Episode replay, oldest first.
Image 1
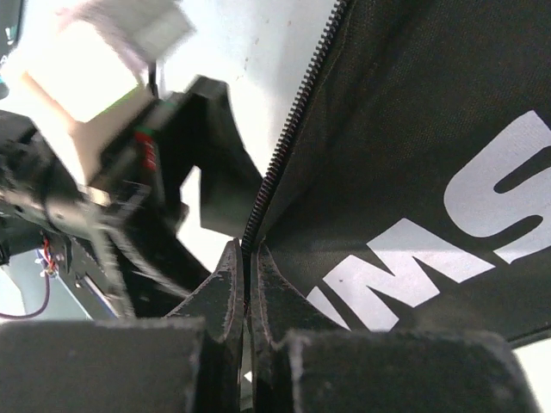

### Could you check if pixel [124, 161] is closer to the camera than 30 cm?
Yes.

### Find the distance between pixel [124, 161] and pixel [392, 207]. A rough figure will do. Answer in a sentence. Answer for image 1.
Measured in 3D, the distance from pixel [124, 161] to pixel [392, 207] is 14 cm.

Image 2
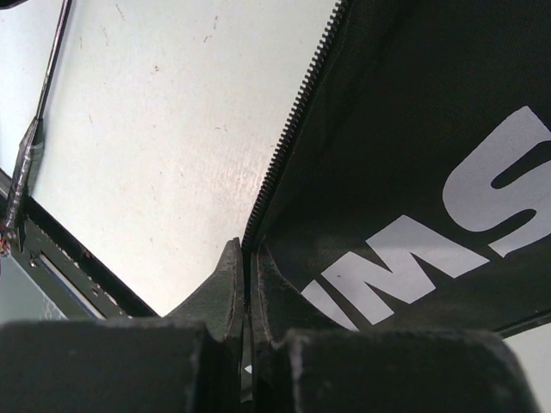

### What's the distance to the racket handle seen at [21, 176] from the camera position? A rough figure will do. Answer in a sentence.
Looking through the camera, the racket handle seen at [21, 176] is about 45 cm away.

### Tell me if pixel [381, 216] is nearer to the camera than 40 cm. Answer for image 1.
Yes.

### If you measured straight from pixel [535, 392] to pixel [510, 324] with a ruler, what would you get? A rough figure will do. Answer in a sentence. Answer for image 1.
The 3D distance between pixel [535, 392] and pixel [510, 324] comes to 4 cm.

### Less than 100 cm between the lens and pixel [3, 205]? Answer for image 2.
Yes.

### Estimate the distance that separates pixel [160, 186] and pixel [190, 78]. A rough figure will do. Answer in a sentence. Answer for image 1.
Measured in 3D, the distance from pixel [160, 186] to pixel [190, 78] is 18 cm.

